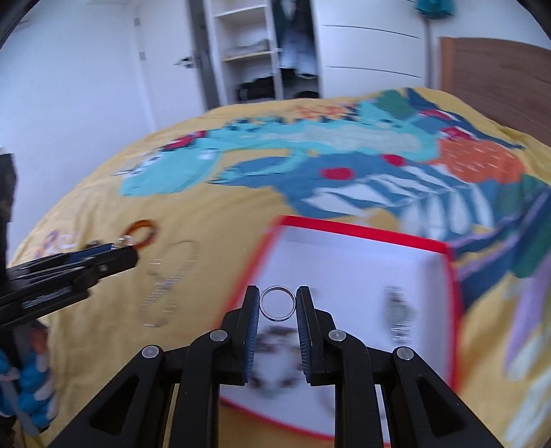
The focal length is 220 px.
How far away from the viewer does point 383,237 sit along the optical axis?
0.229 m

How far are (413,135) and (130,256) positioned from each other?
0.690 metres

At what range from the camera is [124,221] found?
389 mm

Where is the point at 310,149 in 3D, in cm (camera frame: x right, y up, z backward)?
(8.2, 17.4, -50.0)

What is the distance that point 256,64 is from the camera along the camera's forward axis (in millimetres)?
1519

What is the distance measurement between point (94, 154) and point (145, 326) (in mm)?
2024

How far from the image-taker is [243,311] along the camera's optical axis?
3.70 inches

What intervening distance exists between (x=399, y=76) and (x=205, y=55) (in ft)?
4.858

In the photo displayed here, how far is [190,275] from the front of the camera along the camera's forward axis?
10.43 inches

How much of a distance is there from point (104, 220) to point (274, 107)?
33.11 inches

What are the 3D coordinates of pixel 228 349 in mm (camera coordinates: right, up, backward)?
(-17, -45, -72)

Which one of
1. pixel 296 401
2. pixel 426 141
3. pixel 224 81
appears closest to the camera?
pixel 296 401

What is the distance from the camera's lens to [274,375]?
0.537ft

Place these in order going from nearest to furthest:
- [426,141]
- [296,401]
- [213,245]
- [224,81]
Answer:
[296,401], [213,245], [426,141], [224,81]

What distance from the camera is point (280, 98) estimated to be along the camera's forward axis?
1.390 metres

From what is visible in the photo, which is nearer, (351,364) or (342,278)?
(351,364)

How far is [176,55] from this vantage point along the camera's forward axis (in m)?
1.379

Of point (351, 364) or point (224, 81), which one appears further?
point (224, 81)

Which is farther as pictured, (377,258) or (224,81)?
(224,81)

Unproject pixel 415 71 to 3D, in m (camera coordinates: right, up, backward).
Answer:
(0.914, 1.031, -1.012)

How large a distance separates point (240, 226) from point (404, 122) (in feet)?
2.163

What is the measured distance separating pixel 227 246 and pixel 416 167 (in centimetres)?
39.6

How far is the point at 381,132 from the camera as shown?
56.7 cm
